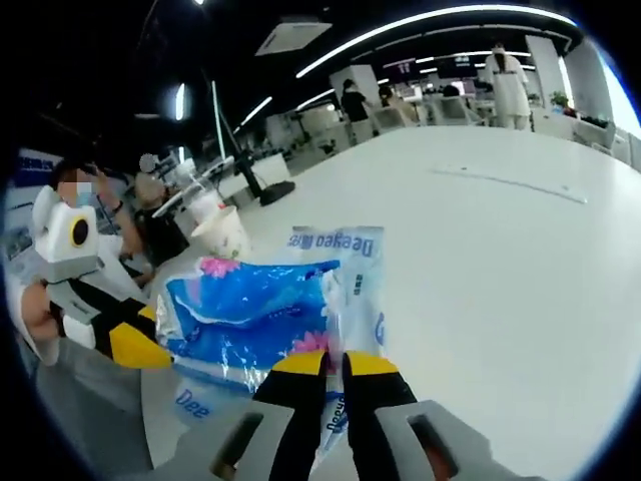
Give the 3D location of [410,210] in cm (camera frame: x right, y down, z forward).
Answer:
(10.3, -5.1, 26.0)

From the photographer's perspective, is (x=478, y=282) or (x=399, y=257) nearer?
(x=478, y=282)

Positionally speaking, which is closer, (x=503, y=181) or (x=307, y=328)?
(x=307, y=328)

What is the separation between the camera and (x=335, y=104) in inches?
172.97

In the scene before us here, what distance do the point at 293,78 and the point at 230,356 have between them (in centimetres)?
580.3

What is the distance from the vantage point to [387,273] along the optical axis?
189 millimetres

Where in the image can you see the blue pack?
(249, 310)

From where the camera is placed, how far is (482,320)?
0.377ft

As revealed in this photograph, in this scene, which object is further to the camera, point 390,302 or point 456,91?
point 456,91

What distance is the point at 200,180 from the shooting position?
10.28 inches

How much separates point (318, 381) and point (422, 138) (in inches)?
29.54

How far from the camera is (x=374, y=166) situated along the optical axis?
46.9cm

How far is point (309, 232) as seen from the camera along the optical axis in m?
0.222

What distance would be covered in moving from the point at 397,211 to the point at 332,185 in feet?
0.720

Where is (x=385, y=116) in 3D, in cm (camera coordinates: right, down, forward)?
(68.0, -166.9, 221.6)

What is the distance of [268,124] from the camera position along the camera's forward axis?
4.483 metres

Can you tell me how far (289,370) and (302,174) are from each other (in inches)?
25.49

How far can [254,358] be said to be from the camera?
12.3 centimetres
